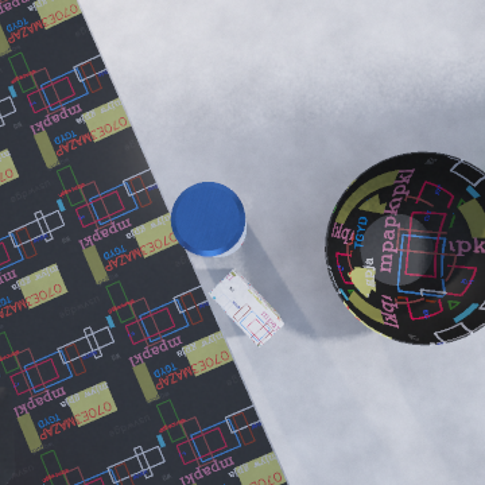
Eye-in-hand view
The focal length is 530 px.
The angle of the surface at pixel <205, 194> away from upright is 89°.
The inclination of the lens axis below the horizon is 88°.
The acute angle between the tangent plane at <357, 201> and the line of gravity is 33°.
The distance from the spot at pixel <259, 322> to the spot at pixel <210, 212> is 0.106 metres.
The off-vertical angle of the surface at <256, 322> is 90°.
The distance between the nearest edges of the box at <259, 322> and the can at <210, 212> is 0.013 metres.
